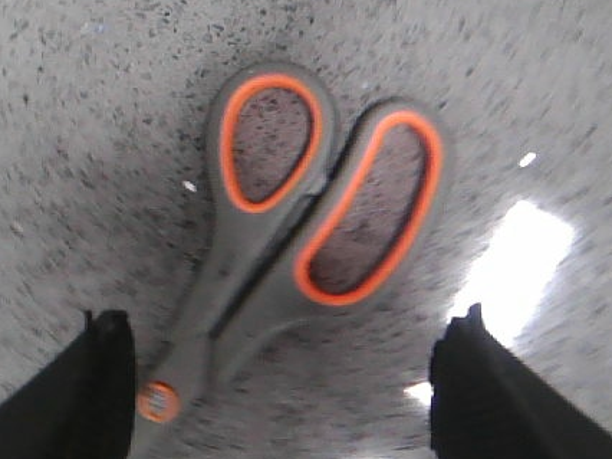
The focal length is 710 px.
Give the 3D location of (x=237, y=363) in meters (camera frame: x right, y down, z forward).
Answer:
(-0.021, 0.040, 0.219)

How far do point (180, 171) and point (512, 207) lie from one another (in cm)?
10.6

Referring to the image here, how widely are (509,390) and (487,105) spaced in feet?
0.49

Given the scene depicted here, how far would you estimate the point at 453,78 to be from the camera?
0.741 feet

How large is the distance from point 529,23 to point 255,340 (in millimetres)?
132

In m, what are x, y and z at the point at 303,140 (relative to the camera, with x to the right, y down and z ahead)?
(-0.001, -0.029, 0.228)

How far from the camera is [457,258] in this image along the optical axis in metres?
0.23

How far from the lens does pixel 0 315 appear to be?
0.23 metres

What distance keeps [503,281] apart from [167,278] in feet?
0.35

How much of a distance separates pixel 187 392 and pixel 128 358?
113 millimetres

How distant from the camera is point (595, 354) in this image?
222 millimetres

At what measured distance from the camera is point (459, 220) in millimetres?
225

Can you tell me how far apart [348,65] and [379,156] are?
3.1 centimetres

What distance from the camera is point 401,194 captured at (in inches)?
8.92

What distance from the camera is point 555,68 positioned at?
22.5cm

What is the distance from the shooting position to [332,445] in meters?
0.23

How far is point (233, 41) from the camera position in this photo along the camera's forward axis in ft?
0.75

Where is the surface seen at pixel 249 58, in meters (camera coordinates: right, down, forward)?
(-0.019, -0.056, 0.229)
